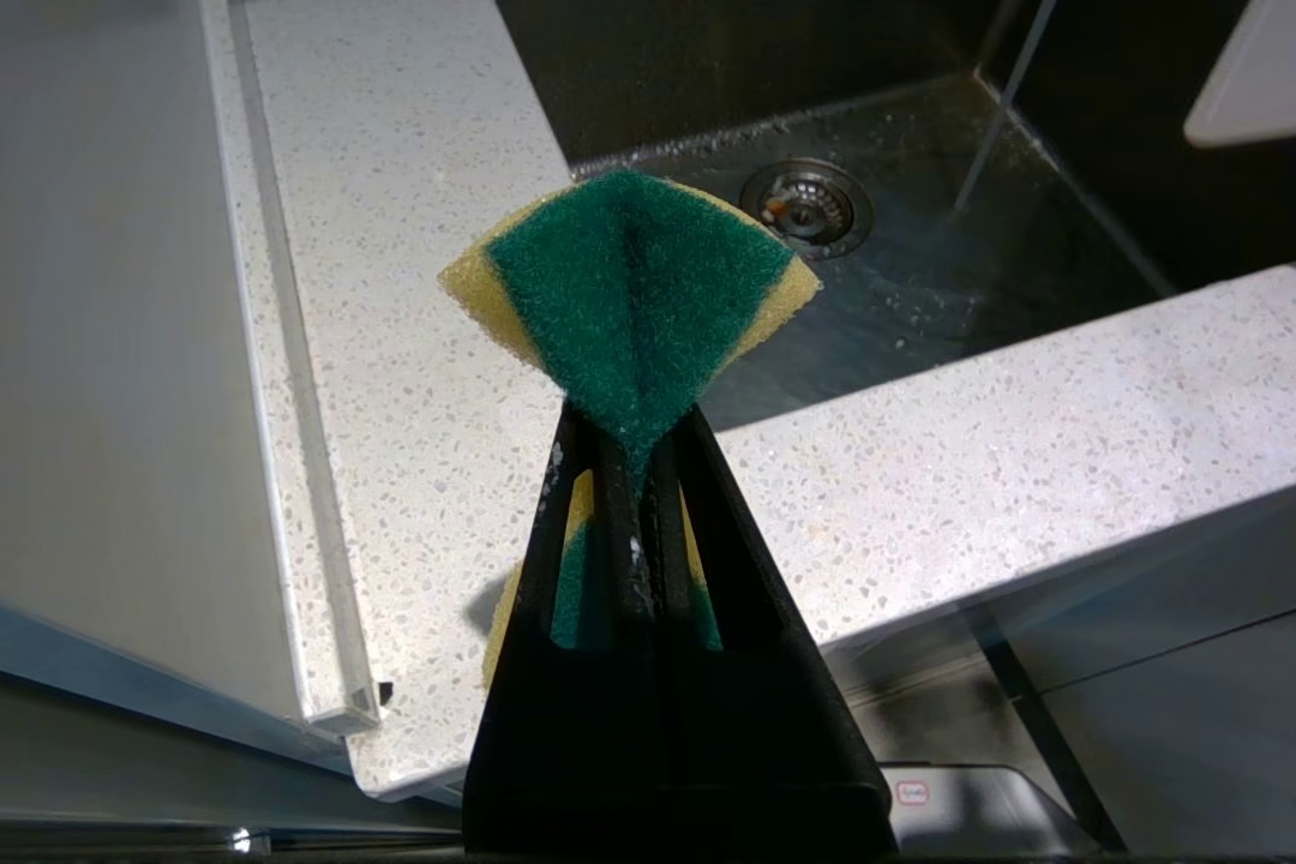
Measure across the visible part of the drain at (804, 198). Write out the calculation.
Real size: about 11.5 cm
Edges: (765, 166), (859, 243)
Apparent size = sqrt((859 - 765)^2 + (243 - 166)^2) = 122 px
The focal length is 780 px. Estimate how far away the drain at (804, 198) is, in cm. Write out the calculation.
Distance from the camera = focal length * real size / apparent size = 780 * 11.5 / 122 = 73.5 cm
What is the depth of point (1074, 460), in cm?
34.6
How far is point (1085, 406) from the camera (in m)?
0.358
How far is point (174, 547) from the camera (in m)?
0.210
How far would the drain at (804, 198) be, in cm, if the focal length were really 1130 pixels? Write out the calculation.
Distance from the camera = focal length * real size / apparent size = 1130 * 11.5 / 122 = 106.5 cm
